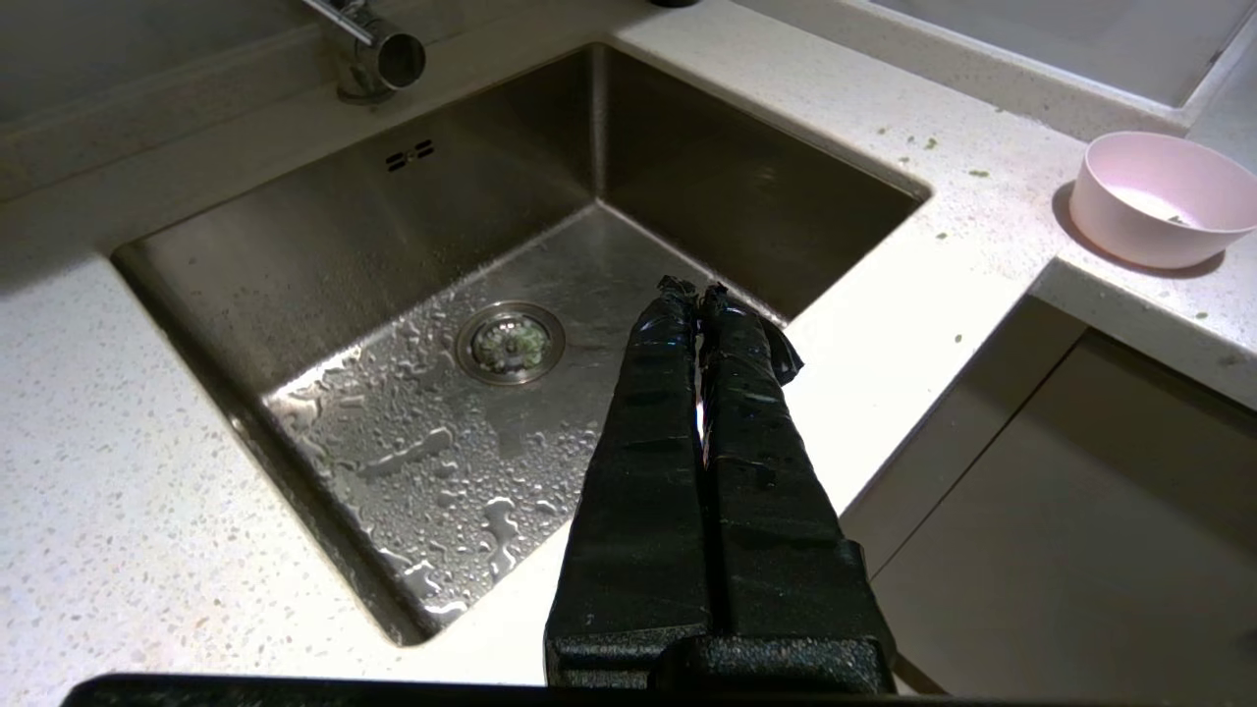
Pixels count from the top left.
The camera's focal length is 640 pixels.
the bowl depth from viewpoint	50.2 centimetres
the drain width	11.5 centimetres
